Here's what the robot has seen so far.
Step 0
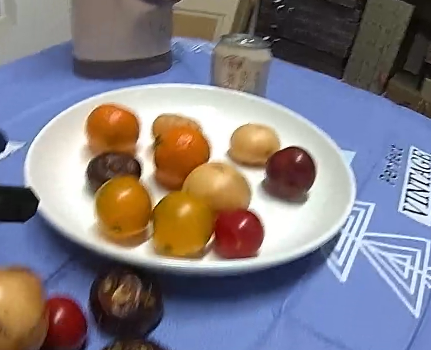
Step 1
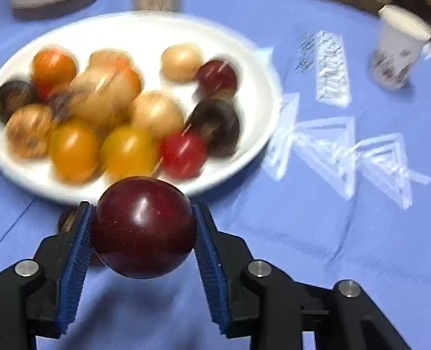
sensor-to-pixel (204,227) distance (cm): 10.7
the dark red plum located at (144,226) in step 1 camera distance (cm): 9.8
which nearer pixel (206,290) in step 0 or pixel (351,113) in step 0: pixel (206,290) in step 0
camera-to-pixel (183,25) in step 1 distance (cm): 31.3
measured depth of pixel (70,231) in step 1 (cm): 9.3
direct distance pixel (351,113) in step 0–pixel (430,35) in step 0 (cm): 109.5
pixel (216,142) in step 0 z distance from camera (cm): 34.5
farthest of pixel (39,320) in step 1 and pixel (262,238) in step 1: pixel (262,238) in step 1
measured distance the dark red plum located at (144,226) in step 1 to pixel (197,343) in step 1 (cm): 9.8
